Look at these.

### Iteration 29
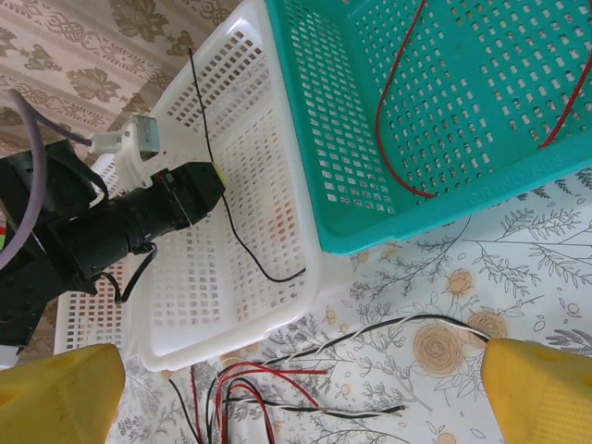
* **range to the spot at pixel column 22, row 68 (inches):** 19.8
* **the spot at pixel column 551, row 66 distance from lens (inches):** 10.6
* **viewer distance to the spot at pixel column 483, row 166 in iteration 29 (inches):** 11.4
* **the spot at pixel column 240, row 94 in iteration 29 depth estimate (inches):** 19.1

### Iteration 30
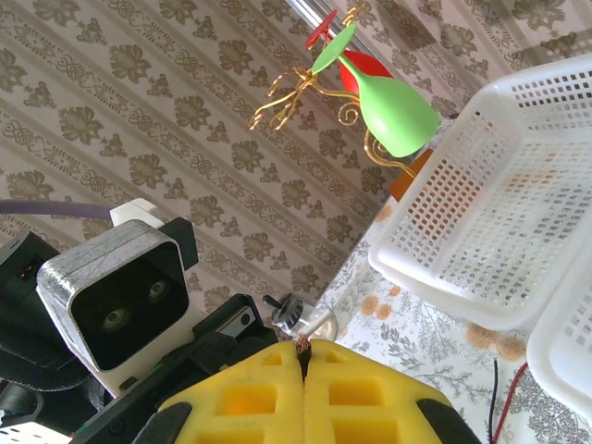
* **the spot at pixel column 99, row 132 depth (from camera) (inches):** 25.5
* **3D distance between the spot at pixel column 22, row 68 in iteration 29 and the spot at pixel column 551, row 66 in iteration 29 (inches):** 25.0

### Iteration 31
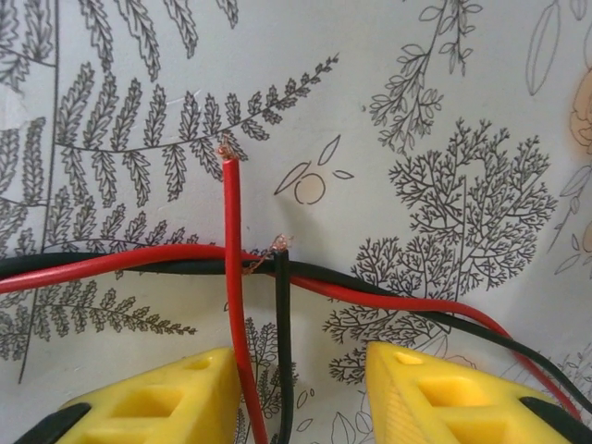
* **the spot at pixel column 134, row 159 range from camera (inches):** 2.7
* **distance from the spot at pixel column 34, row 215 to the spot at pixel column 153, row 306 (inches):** 1.2
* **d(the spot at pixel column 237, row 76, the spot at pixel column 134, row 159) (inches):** 1.0
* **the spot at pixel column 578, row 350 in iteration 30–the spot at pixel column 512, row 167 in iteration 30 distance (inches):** 13.3
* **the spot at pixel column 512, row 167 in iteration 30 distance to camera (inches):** 21.8
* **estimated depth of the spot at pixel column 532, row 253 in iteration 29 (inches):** 10.1
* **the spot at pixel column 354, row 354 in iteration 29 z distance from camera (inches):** 13.1
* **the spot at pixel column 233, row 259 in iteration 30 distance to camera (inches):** 30.3
